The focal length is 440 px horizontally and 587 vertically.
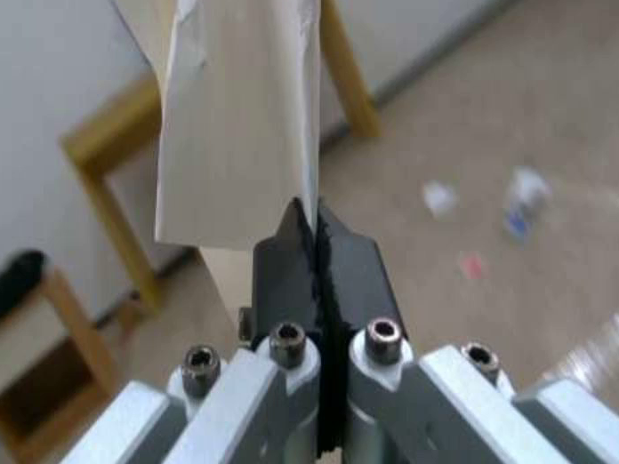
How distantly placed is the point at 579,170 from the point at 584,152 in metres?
0.066

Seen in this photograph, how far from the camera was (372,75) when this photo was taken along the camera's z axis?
103.82 inches

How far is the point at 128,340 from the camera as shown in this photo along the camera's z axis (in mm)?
2079

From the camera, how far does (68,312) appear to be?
5.572ft

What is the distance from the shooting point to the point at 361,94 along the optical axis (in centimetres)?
220.2

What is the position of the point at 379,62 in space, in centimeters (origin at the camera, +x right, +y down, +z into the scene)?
(40.8, -76.3, 263.8)

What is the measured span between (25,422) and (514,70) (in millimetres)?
2378

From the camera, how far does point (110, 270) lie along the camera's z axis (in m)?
2.315

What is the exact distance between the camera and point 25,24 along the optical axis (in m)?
2.034

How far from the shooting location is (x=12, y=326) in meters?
1.582

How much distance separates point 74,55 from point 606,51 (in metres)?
2.318

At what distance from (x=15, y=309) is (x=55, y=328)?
15.7 cm

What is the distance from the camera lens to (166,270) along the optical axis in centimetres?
250.6

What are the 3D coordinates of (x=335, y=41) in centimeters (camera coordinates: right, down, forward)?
(12.4, -72.3, 219.8)

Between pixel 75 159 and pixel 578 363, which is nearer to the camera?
pixel 578 363

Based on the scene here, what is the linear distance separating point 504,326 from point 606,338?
17.8 cm

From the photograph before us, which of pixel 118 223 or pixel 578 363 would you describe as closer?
pixel 578 363

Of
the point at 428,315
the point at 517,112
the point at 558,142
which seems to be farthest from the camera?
the point at 517,112

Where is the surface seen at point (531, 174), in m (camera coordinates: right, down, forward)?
(0.629, -0.124, 1.299)

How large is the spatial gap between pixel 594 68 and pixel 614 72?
105 mm

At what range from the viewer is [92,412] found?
1.654 metres

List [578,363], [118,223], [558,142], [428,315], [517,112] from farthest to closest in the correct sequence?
[118,223], [517,112], [558,142], [428,315], [578,363]

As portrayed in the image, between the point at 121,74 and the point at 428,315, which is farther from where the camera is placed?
the point at 121,74
